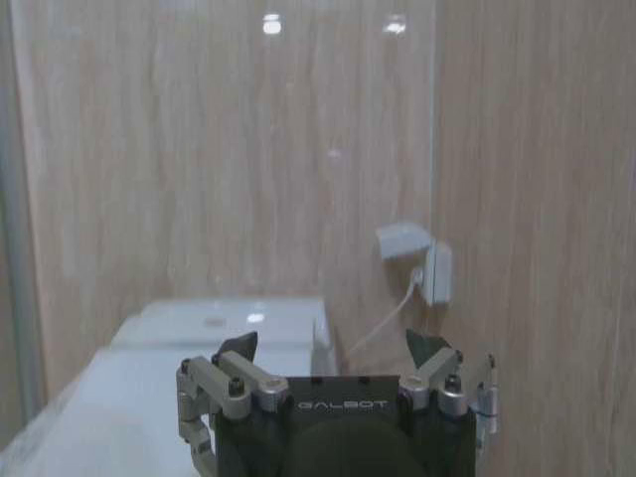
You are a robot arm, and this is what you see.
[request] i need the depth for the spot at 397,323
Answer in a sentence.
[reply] The spot at 397,323 sits 32 inches from the camera.
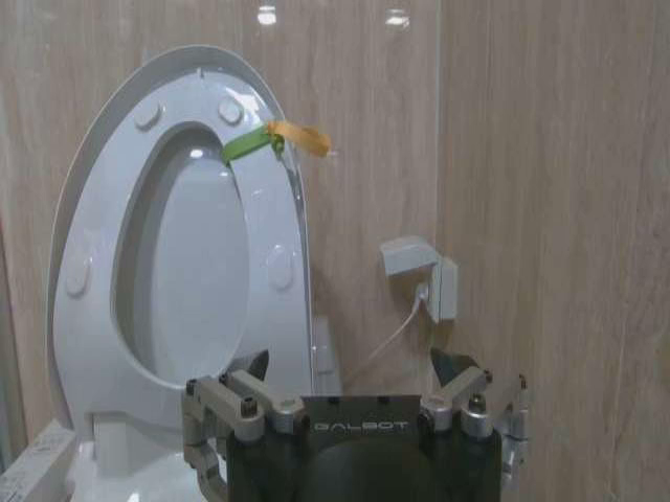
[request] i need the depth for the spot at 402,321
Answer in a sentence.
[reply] The spot at 402,321 sits 31 inches from the camera.
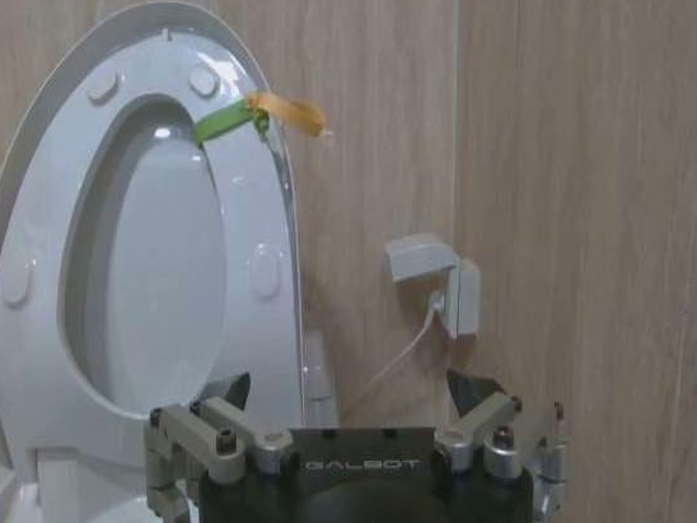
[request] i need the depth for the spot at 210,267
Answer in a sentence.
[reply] The spot at 210,267 sits 22 inches from the camera.
